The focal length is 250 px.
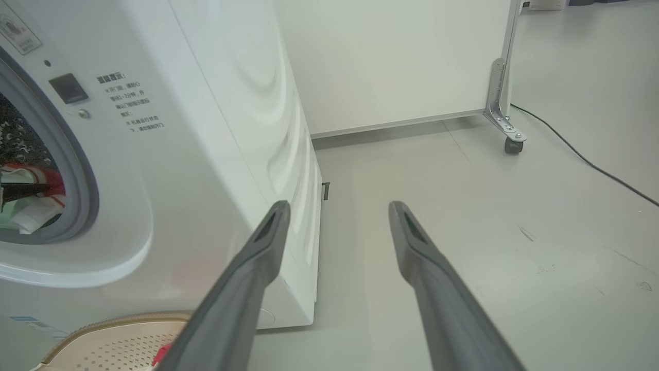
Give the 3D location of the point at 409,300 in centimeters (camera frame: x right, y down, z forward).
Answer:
(13.8, 19.7, 43.1)

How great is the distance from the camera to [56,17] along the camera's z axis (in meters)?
0.14

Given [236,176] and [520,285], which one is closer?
[236,176]

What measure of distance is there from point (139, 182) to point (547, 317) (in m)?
0.55

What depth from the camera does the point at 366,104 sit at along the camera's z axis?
75.8 cm

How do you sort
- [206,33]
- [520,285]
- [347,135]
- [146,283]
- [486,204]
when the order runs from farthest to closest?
[347,135] > [486,204] > [520,285] > [146,283] > [206,33]

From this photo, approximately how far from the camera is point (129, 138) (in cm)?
18.4

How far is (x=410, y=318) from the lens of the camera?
408mm

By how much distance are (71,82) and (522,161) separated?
0.82 meters

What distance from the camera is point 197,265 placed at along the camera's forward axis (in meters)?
0.29

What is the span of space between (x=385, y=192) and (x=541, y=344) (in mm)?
404

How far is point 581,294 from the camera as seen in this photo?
1.236 ft

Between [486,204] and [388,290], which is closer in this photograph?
[388,290]

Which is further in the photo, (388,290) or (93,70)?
(388,290)

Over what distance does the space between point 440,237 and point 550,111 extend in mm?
647

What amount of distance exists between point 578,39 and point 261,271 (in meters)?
1.93

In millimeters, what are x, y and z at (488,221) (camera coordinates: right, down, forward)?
(332, 76, 521)

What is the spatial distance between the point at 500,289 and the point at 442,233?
0.14m

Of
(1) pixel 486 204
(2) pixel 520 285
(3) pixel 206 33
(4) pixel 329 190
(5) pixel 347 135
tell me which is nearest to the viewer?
(3) pixel 206 33

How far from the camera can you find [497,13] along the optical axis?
1.967 ft

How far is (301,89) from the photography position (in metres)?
0.73

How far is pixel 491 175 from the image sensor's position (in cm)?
62.2

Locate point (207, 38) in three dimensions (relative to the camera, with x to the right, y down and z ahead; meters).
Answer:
(-0.103, -0.125, 0.213)
